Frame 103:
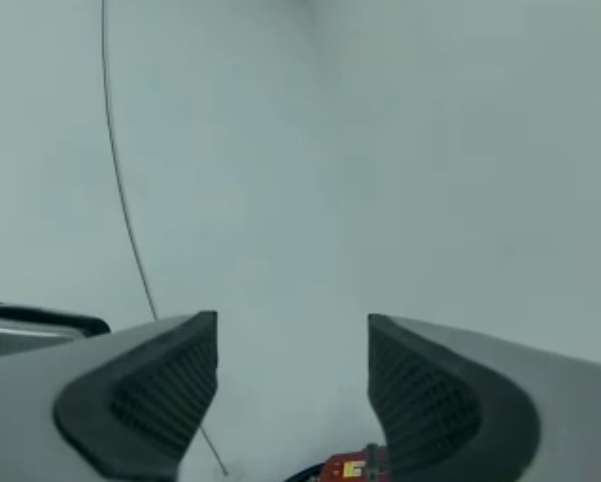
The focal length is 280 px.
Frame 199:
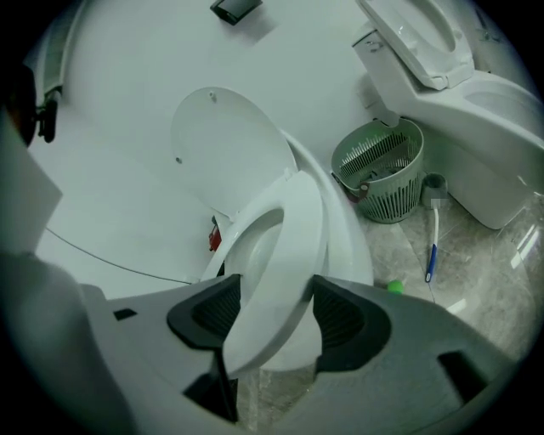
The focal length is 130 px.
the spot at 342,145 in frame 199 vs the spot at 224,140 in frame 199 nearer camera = spot at 224,140 in frame 199
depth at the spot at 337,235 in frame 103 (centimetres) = 103.4
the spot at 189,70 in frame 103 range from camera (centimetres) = 77.2
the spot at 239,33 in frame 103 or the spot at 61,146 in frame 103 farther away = spot at 239,33 in frame 103
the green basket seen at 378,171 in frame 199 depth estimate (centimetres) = 49.8
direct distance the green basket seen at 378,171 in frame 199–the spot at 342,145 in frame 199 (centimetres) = 22.7
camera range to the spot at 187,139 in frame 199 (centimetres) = 34.0
